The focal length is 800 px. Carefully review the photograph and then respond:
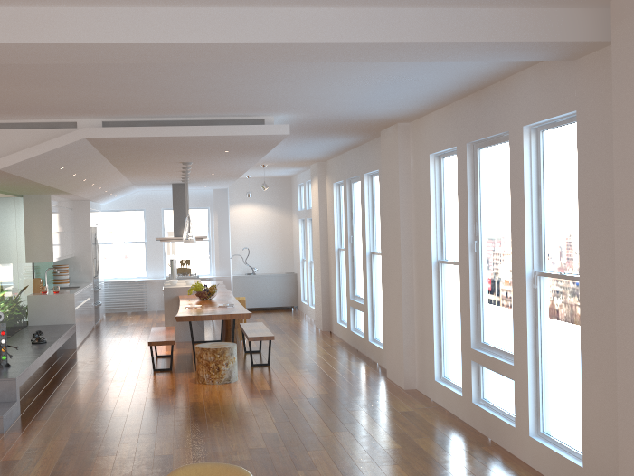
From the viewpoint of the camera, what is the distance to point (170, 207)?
16.8 meters

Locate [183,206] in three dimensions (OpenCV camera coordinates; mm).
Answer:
(-2390, -557, 14228)

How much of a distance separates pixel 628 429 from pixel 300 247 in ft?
39.0

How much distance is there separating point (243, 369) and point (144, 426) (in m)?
2.75

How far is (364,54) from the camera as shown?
4420mm

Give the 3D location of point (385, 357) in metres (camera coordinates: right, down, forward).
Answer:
(0.80, 1.39, 9.41)

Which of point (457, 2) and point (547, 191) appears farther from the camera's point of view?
point (547, 191)

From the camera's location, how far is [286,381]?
28.8 ft

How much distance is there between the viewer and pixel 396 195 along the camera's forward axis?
8277 mm

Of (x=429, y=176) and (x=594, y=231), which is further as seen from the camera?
(x=429, y=176)

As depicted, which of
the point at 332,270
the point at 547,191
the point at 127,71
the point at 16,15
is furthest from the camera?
the point at 332,270

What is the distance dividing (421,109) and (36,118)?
3371 mm

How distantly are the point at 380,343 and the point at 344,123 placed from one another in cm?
311

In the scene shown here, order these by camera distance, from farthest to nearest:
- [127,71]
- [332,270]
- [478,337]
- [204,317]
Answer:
[332,270], [204,317], [478,337], [127,71]

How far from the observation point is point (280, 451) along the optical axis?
6.05 meters

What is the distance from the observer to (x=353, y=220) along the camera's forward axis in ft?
36.8

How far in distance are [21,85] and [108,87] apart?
58 centimetres

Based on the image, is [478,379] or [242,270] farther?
[242,270]

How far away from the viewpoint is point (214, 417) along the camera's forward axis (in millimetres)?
7164

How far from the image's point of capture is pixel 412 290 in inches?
323

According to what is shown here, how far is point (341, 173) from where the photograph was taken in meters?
11.6

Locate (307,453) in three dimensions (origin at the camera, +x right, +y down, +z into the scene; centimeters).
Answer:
(-7, 161, 597)

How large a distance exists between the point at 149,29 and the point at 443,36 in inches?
58.8
